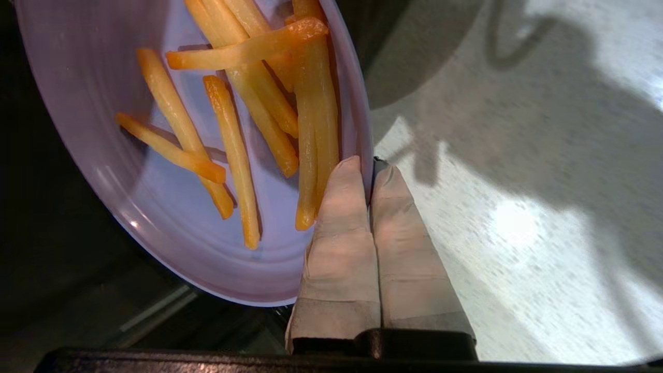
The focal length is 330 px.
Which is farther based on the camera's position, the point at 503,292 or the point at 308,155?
the point at 503,292

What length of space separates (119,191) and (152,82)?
6.7 cm

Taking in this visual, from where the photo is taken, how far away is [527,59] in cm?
16.8

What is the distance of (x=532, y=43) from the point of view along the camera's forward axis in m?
0.164

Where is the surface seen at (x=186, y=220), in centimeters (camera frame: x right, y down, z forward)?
(-8.5, 1.9, 19.2)

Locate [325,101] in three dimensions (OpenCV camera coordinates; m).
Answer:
(-0.003, -0.031, 0.123)

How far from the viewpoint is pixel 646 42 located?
0.473 ft

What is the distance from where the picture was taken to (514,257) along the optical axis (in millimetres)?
216

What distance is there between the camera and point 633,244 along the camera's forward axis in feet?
0.582

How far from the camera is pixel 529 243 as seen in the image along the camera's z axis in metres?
0.207

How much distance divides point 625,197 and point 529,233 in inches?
2.01

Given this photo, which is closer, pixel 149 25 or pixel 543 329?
pixel 149 25

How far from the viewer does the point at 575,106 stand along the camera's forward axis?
16.6 cm

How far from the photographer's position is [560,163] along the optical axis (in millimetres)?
180

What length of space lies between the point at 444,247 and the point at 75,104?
0.243 meters

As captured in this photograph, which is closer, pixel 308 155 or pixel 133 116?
pixel 308 155

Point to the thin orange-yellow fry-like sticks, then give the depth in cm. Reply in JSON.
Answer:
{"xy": [231, 136], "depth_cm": 15.9}

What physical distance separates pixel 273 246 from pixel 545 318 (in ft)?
0.622
